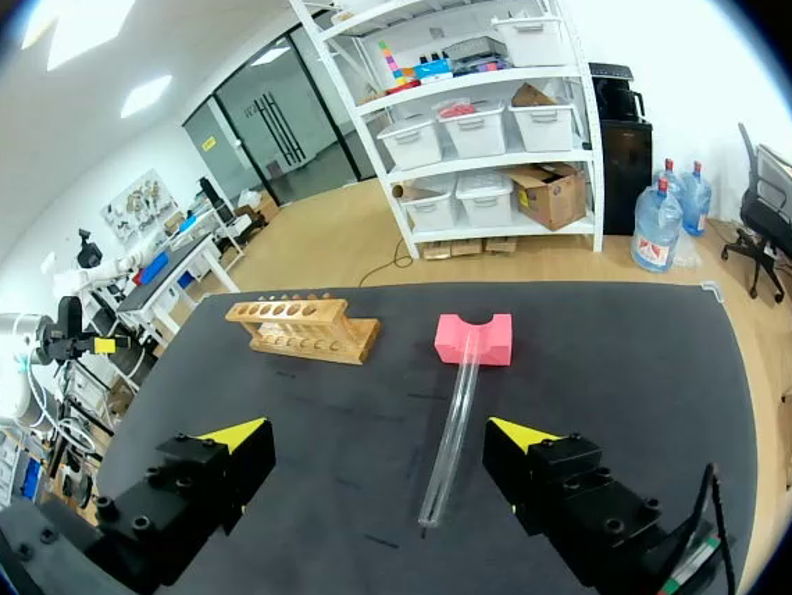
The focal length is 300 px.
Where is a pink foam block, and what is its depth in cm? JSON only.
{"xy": [495, 335], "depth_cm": 28.6}
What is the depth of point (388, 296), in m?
0.45
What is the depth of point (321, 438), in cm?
32.1
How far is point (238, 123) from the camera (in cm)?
314.6
